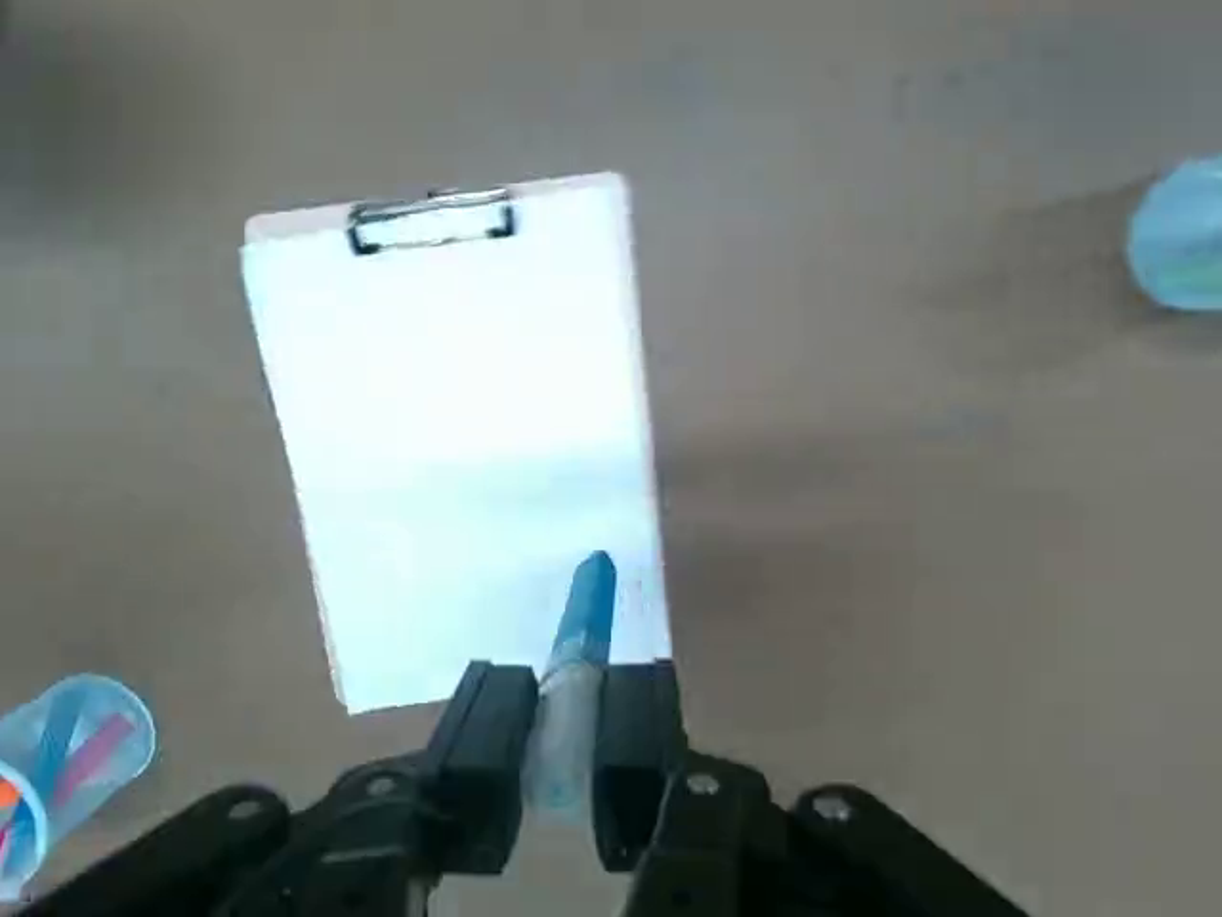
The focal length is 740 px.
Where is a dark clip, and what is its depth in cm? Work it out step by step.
Pixel: (430, 218)
Endpoints: (346, 232), (514, 210)
Span in the image = √((514 - 346)² + (232 - 210)²) = 169 px
Physical span ≈ 9.7 cm
Distance = focal length · physical span / span in the image = 740 · 9.7 / 169 = 42.5 cm
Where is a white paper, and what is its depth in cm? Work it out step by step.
Pixel: (459, 419)
Endpoints: (290, 466), (650, 422)
Span in the image = √((650 - 290)² + (466 - 422)²) = 363 px
Physical span ≈ 22.1 cm
Distance = focal length · physical span / span in the image = 740 · 22.1 / 363 = 45.1 cm
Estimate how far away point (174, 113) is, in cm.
41.1
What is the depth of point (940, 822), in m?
0.49
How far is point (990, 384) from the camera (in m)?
0.43
